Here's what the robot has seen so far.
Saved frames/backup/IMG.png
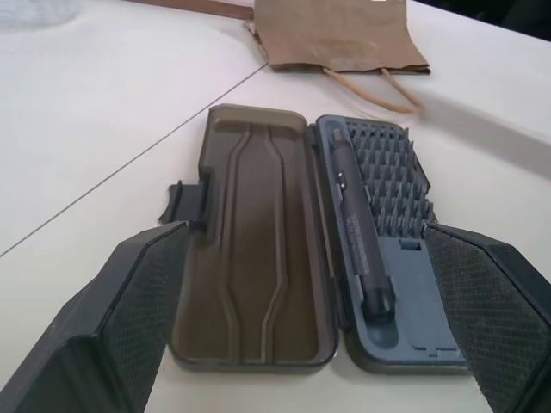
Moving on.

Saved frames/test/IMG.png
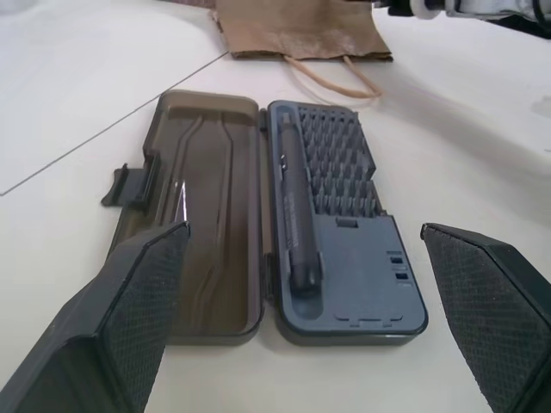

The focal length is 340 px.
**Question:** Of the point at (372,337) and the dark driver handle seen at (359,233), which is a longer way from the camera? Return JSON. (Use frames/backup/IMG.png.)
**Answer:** {"result": "dark driver handle seen at (359,233)"}

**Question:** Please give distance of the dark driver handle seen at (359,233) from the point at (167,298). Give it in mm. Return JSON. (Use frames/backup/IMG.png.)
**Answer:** {"result_mm": 133}

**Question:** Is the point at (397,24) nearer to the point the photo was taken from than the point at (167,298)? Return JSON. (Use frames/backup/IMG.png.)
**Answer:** {"result": false}

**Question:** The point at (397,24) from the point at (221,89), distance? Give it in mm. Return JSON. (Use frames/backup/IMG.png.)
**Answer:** {"result_mm": 277}

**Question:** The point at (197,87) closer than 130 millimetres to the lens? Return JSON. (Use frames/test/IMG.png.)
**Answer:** {"result": false}

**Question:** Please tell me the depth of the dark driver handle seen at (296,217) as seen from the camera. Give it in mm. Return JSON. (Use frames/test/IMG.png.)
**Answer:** {"result_mm": 194}

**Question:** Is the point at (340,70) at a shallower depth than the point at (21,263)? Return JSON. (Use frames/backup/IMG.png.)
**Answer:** {"result": false}

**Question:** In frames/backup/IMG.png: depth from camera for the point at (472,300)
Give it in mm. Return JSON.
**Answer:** {"result_mm": 77}

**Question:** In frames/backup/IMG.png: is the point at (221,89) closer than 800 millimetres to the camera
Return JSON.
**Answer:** {"result": true}

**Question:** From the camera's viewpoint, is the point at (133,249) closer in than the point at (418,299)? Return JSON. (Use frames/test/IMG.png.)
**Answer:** {"result": true}

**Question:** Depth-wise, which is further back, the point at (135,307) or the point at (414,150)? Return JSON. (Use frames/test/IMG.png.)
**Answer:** {"result": "point at (414,150)"}

